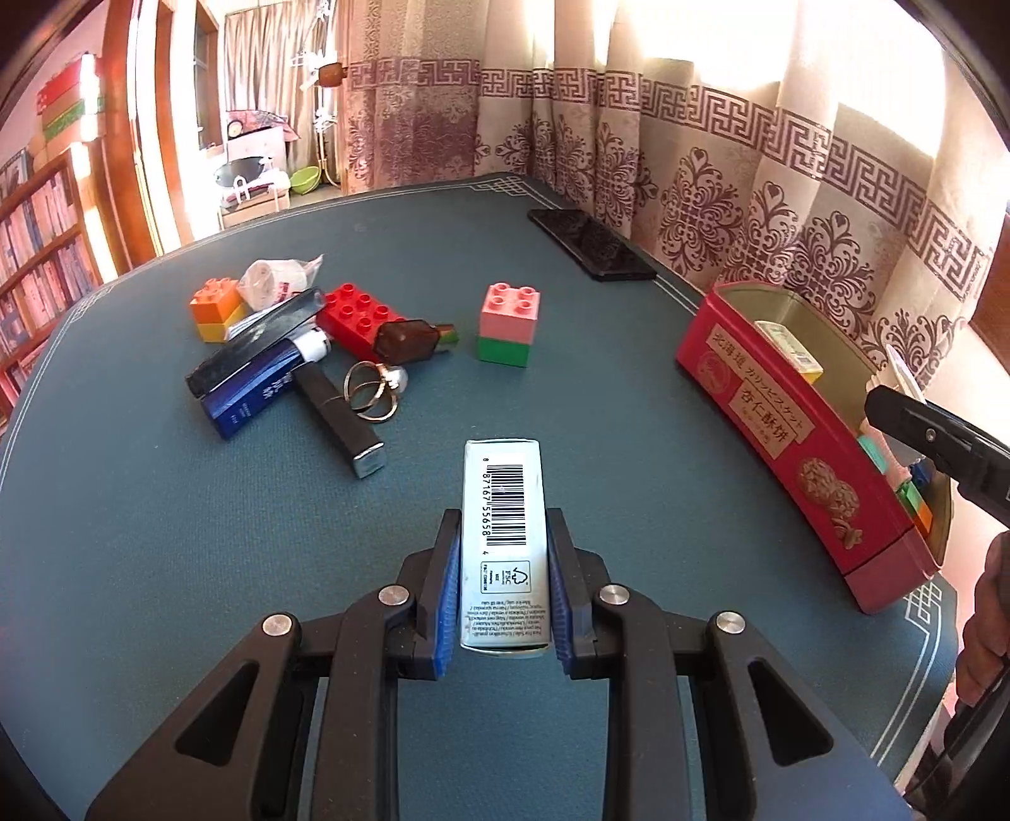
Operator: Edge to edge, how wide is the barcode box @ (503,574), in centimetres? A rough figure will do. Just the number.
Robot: 2
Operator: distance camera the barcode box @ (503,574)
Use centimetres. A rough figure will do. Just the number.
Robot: 10
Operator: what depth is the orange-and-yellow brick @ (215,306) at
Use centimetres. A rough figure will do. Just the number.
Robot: 22
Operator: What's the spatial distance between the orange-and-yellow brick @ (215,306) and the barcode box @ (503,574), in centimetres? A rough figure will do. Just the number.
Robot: 27
